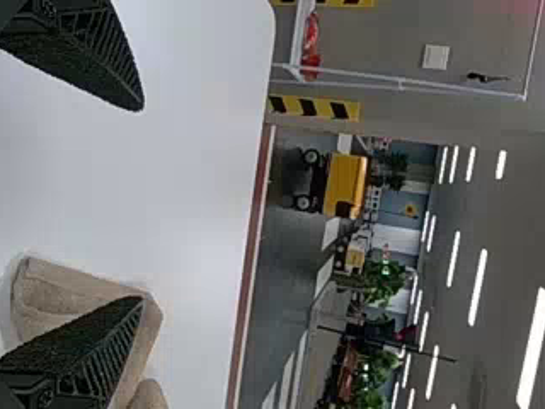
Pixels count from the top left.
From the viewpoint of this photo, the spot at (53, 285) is 32 cm away.
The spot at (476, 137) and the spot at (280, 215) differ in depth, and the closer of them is the spot at (476, 137).
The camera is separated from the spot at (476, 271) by 616 cm.
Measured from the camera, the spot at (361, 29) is 206 cm away.
